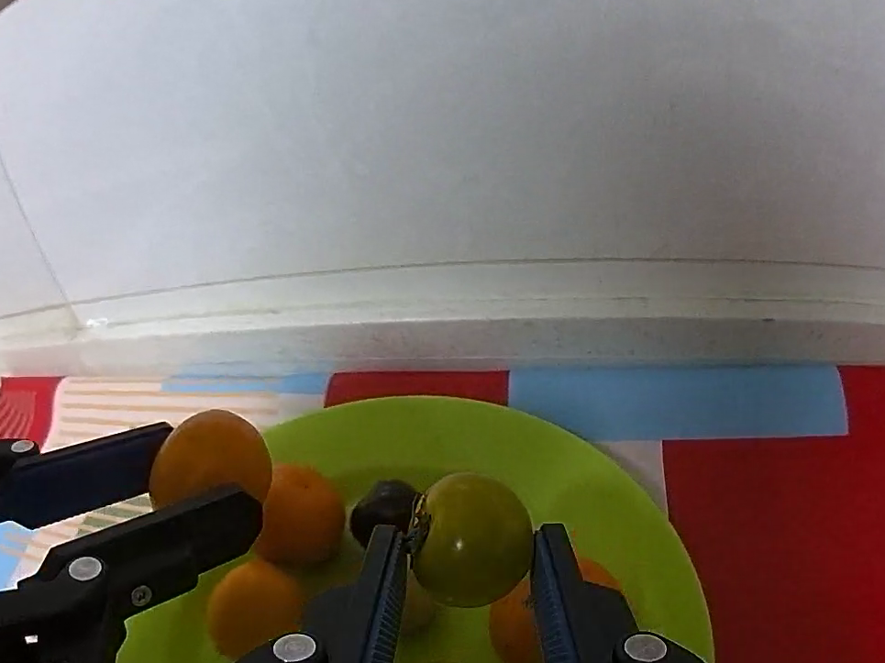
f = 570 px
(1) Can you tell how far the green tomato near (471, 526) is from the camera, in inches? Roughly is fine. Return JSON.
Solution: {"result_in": 4}
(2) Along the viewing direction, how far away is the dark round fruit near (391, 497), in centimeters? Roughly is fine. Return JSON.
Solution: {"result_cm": 20}
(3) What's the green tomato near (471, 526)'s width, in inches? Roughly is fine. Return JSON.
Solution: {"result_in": 1}
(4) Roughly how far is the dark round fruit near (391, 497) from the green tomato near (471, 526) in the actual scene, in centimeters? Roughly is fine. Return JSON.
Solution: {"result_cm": 9}
